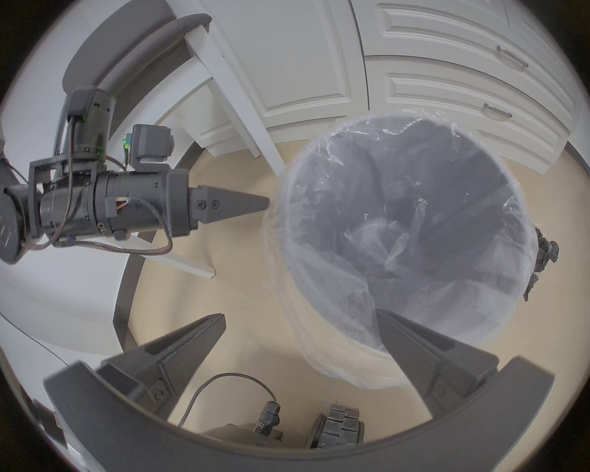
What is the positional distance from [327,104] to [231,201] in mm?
492

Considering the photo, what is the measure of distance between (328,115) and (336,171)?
409mm

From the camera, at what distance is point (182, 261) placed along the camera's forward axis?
34.8 centimetres

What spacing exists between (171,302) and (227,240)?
1.107ft

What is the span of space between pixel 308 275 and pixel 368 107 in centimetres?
52.0

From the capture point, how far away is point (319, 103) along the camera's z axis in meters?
0.400

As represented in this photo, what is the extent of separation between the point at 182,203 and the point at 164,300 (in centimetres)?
64.6

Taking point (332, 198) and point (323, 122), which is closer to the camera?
point (332, 198)

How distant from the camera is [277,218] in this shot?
13.8cm

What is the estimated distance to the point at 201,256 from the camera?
500mm

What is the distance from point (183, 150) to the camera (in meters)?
0.792

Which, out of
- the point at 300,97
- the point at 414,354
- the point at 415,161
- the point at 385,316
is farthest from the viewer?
the point at 300,97

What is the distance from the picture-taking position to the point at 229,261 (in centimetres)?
44.8

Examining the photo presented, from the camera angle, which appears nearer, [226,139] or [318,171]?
[318,171]

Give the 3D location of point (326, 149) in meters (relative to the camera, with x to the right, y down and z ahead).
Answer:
(0.034, -0.093, 0.158)

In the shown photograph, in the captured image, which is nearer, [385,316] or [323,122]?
[385,316]

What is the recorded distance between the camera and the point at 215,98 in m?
0.422

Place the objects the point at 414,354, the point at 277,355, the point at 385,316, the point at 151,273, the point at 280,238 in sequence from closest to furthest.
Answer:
the point at 414,354 < the point at 385,316 < the point at 280,238 < the point at 277,355 < the point at 151,273

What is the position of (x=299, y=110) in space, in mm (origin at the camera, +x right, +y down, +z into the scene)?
(16, -413, 442)

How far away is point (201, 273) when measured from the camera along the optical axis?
15.99 inches

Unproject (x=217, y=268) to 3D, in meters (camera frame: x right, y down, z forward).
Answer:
(-0.236, 0.099, 0.454)

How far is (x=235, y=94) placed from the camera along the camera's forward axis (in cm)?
16.3

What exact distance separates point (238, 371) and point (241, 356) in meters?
0.041
